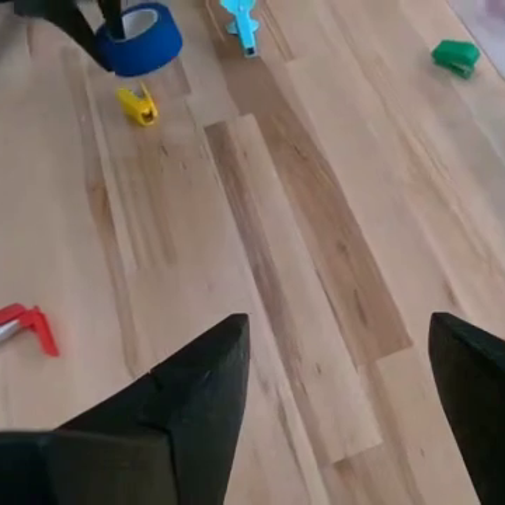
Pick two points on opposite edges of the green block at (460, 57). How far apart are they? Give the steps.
Real size: about 3.7 cm
Edge pixels: (438, 46), (474, 64)
Size in pixels = sqrt((474 - 438)^2 + (64 - 46)^2) = 40 px
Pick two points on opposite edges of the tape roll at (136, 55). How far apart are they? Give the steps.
Real size: about 5.5 cm
Edge pixels: (107, 56), (174, 23)
Size in pixels = sqrt((174 - 107)^2 + (56 - 23)^2) = 75 px
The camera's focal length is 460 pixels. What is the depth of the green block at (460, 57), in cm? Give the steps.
Distance from the camera = focal length * real size / size in pixels = 460 * 3.7 / 40 = 42.5 cm
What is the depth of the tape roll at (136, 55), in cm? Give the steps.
Distance from the camera = focal length * real size / size in pixels = 460 * 5.5 / 75 = 33.7 cm
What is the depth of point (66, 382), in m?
0.299
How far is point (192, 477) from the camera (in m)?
0.067
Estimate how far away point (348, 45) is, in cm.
42.9
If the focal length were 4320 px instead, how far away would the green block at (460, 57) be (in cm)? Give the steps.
Distance from the camera = focal length * real size / size in pixels = 4320 * 3.7 / 40 = 399.6 cm
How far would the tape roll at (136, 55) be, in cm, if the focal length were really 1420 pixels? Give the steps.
Distance from the camera = focal length * real size / size in pixels = 1420 * 5.5 / 75 = 104.1 cm
